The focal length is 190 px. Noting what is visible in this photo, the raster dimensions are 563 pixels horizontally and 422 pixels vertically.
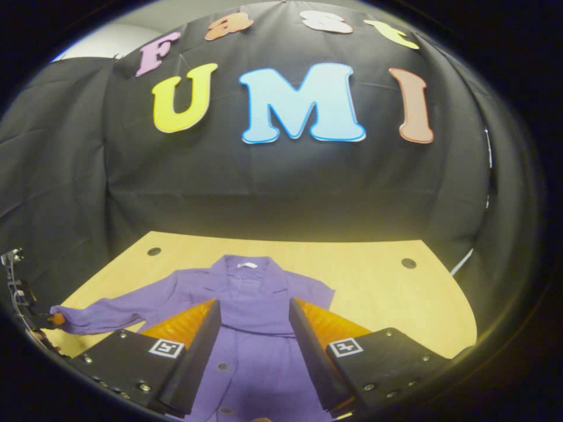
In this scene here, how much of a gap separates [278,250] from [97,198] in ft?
3.027

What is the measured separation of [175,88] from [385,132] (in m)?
0.737

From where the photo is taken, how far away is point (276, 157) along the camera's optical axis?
20.60 inches

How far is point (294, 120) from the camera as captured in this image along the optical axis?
473 millimetres

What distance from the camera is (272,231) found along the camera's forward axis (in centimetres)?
61.6

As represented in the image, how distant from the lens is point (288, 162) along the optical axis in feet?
1.713

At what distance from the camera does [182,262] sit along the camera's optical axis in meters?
0.486

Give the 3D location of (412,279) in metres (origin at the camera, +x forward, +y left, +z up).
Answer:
(0.378, -0.356, -0.198)

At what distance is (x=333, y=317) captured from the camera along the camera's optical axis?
0.348 feet

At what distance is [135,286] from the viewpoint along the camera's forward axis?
1.153 ft

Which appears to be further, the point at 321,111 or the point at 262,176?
the point at 262,176

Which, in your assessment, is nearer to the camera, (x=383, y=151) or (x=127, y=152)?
(x=383, y=151)

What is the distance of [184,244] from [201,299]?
0.307 metres

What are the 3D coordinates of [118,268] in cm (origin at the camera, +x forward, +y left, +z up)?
(41.1, 52.2, -21.1)

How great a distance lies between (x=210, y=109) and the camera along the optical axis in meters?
0.504

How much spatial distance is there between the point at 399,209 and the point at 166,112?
2.929 ft

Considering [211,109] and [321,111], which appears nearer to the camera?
[321,111]

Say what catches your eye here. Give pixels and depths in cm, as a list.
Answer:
- purple buttoned garment [251,357]: 21.1 cm
- wooden table [380,293]: 35.7 cm
